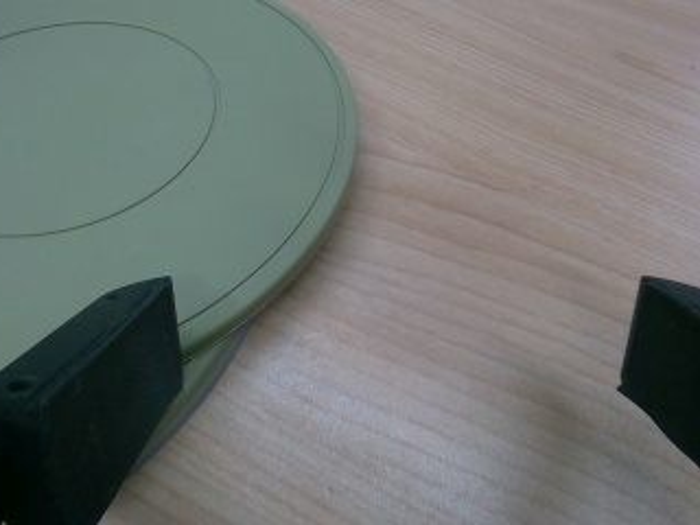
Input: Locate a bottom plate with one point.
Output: (208,364)
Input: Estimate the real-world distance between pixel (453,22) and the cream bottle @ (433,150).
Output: I don't see any cream bottle in this image.
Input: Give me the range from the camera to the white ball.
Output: I can't spot any white ball.
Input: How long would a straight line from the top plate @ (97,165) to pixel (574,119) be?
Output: My estimate is 14.8 cm.
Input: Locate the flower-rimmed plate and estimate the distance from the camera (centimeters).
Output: This image doesn't seem to have a flower-rimmed plate in it.
